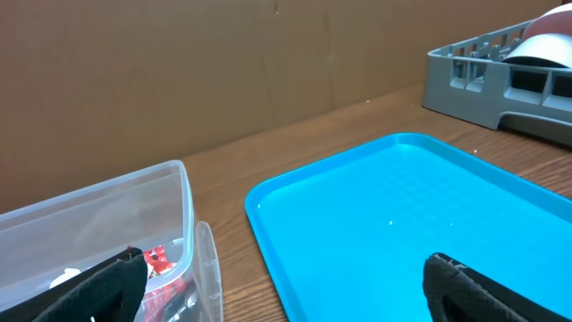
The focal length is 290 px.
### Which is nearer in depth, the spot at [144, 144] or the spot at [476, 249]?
The spot at [476, 249]

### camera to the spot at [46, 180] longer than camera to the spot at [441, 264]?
Yes

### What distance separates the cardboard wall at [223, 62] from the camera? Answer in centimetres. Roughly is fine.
55 centimetres

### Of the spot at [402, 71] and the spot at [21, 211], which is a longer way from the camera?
The spot at [402, 71]

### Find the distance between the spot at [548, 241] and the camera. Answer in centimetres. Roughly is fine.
27 centimetres

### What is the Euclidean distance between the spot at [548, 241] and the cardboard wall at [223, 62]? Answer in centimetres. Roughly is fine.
53 centimetres

